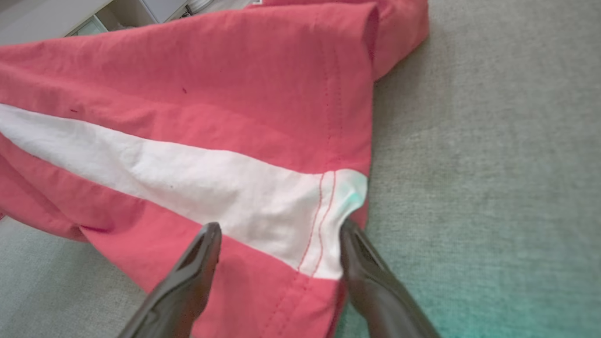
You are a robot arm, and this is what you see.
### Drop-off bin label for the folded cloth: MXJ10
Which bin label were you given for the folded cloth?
MXJ10

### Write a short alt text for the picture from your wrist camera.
Dark gripper fingers at the stitched edge of a red and white cloth on a grey surface.

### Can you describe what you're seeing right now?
I see a pinkish-red cloth with a white stripe and stitched edge lying over a grey-green fabric surface, with two dark gripper fingers at its near edge.

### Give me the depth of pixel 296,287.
~3.9 in

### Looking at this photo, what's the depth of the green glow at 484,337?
~3.0 in

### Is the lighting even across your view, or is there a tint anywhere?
It isn't quite even, as a greenish tint shows toward the lower right.

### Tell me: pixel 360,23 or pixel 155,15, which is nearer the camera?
pixel 360,23

